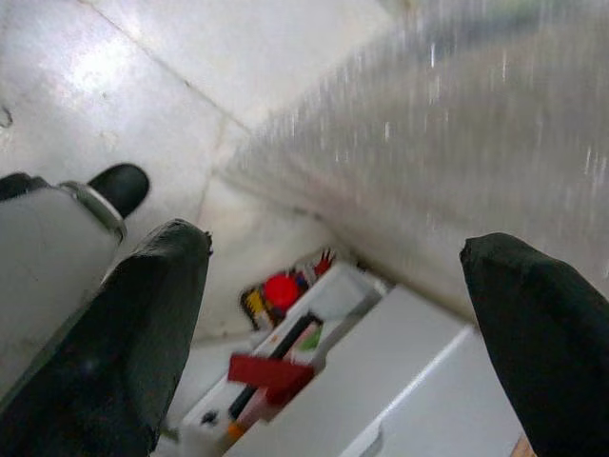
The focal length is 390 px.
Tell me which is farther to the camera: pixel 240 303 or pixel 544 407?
pixel 240 303

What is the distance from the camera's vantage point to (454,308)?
0.417 m

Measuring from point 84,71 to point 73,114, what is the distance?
6.0 centimetres

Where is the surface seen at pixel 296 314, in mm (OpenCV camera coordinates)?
(-9, 143, 631)

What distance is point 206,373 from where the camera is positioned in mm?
652

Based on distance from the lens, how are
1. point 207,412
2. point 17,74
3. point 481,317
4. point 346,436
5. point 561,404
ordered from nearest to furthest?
point 561,404, point 481,317, point 346,436, point 17,74, point 207,412

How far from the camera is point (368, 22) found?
0.627 meters

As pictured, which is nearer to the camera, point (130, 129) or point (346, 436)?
point (346, 436)

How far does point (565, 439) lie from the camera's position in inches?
2.65

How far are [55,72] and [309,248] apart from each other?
45.9 centimetres

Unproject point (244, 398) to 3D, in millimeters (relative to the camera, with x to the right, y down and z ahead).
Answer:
(-89, 265, 599)

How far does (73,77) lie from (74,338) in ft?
1.910

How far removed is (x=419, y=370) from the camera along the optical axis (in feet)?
1.311

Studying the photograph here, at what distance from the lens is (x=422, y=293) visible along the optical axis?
468 millimetres

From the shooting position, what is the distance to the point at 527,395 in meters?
0.076

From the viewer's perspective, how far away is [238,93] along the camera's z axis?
60.9cm

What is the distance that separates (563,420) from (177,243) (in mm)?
80

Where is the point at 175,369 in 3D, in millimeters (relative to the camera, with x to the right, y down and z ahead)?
(-27, 31, 83)

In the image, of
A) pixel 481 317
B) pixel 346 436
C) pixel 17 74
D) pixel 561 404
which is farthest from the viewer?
pixel 17 74

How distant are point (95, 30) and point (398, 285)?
0.528m

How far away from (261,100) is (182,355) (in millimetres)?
580

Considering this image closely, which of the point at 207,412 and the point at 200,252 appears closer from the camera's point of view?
the point at 200,252

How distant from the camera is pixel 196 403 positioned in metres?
0.651
